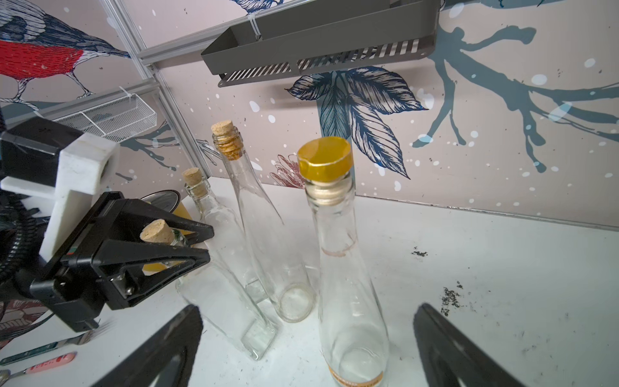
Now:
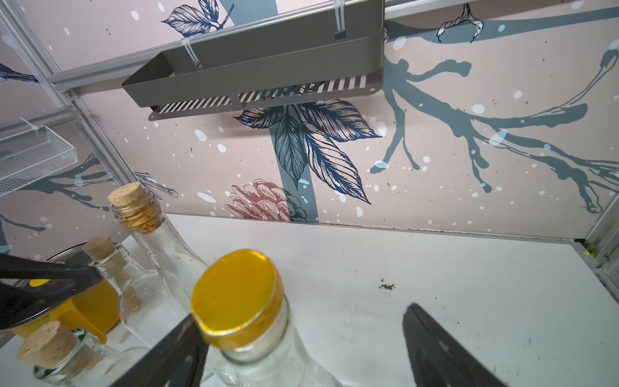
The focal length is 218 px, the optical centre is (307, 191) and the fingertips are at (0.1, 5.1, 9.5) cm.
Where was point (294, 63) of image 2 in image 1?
[351, 29]
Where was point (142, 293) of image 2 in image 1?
[214, 222]
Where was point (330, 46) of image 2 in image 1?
[386, 12]
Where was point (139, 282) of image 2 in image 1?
[212, 214]
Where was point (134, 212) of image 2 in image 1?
[227, 141]
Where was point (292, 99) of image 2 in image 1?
[346, 65]
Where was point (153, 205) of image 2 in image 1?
[239, 138]
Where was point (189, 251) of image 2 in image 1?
[258, 185]
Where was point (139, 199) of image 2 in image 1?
[231, 131]
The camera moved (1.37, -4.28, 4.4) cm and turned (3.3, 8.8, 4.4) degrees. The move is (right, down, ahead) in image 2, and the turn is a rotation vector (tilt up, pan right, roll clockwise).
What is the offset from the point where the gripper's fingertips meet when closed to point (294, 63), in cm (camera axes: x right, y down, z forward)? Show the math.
Match in image 1: (351, 29)
Lens distortion: small, but non-square pixels can throw off triangulation
Depth by eye ≈ 25.8 cm
Right of the camera ≈ -1.6 cm
Down from the camera ≈ -14.1 cm
Offset = (right, down, depth) - fingertips = (-1.6, -14.1, 25.8) - (0.1, 5.1, 9.5) = (-1.7, -19.2, 16.3) cm
Between the fingers? no
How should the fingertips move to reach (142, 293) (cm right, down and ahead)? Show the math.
Match in image 1: (214, 222)
Lens distortion: small, but non-square pixels can throw off triangulation
Depth by eye ≈ 25.1 cm
Right of the camera ≈ -19.1 cm
Down from the camera ≈ 11.1 cm
Offset = (right, down, depth) - fingertips = (-19.1, 11.1, 25.1) - (0.1, 5.1, 9.5) = (-19.2, 6.0, 15.6) cm
Between the fingers? no
